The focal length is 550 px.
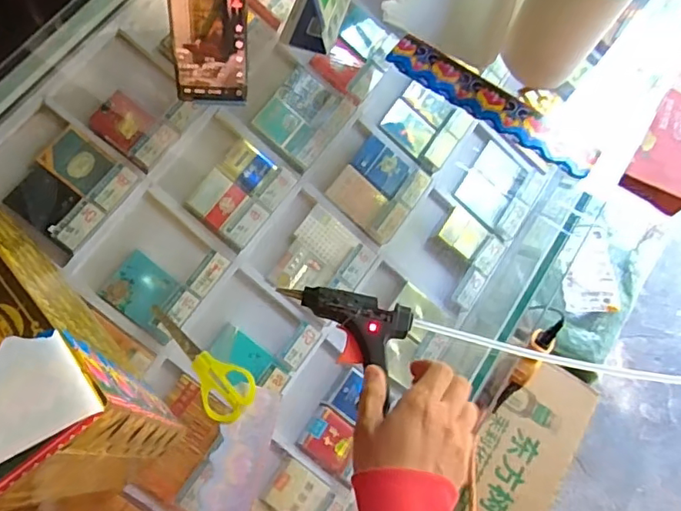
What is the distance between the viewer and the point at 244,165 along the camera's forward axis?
64.3 cm

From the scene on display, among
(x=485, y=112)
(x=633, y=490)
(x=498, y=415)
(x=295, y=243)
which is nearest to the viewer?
(x=485, y=112)

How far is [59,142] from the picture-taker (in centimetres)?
56.7

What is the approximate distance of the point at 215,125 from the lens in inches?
25.61

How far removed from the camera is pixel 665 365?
55.96 inches

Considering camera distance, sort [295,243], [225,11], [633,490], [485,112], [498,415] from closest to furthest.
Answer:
[225,11]
[485,112]
[295,243]
[498,415]
[633,490]

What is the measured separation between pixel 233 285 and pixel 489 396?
0.359 m

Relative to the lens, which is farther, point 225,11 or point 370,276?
point 370,276

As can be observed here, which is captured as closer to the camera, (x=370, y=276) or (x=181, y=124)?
(x=181, y=124)

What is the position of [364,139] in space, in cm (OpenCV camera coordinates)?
(2.8, -15.1, 72.5)

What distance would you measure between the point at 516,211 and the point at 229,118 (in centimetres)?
41.1

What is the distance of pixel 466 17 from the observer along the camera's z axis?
62.0cm

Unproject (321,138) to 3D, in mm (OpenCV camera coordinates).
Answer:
(-27, -146, 686)

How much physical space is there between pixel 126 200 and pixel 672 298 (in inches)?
54.40

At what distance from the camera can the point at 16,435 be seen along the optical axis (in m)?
0.203

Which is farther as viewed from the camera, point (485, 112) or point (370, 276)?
point (370, 276)

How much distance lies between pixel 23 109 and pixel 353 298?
0.412 meters

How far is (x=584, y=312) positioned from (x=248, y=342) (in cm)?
46.8

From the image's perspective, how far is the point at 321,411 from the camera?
0.652 m

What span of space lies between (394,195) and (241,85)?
10.03 inches

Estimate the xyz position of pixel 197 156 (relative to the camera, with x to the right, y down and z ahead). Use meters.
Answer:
(-0.172, -0.118, 0.639)

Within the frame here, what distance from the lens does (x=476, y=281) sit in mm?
749

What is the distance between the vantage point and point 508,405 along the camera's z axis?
0.750 meters
